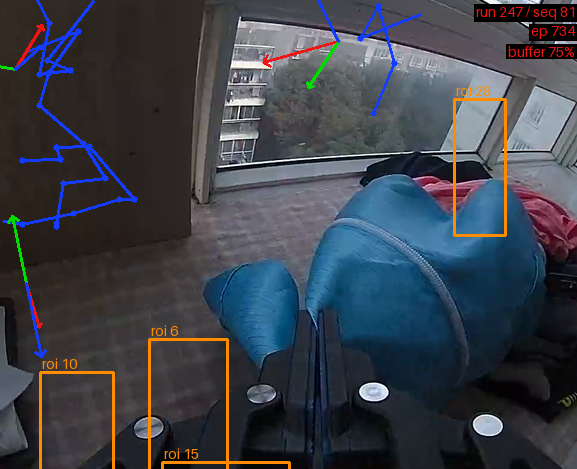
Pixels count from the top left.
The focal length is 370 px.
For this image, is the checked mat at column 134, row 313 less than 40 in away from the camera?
yes

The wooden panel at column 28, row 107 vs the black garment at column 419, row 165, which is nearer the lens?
the wooden panel

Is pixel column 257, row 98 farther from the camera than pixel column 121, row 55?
yes

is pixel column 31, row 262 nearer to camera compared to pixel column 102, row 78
no

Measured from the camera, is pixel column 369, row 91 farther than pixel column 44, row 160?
yes

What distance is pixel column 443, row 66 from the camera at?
about 28.6 in

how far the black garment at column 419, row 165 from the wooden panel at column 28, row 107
about 30.5 in

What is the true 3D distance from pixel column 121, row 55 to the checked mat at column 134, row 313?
about 12.5 in

